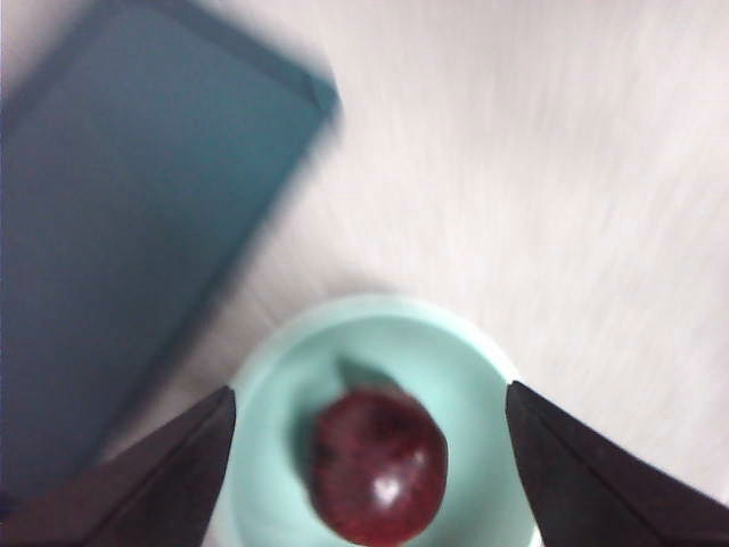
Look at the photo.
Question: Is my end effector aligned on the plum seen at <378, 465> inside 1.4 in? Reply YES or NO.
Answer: NO

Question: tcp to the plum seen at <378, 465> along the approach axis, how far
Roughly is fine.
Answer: ~0.05 m

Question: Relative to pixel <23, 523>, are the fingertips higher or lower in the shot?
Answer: higher

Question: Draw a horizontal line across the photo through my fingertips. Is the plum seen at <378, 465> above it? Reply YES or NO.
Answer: NO

